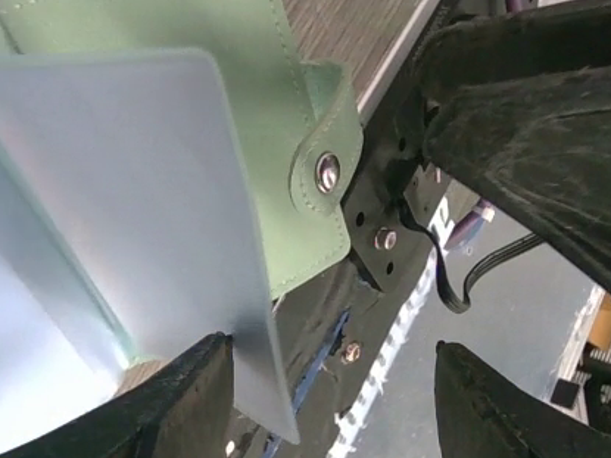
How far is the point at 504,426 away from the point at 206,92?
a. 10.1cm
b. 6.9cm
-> b. 6.9cm
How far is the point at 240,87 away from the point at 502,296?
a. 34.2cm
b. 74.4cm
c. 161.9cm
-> a. 34.2cm
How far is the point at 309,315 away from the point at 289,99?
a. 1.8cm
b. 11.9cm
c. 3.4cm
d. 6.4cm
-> b. 11.9cm
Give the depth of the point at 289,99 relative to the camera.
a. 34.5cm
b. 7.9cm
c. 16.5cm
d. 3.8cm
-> c. 16.5cm
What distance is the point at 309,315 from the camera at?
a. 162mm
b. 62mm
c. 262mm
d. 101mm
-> c. 262mm
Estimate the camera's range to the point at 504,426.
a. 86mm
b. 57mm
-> a. 86mm
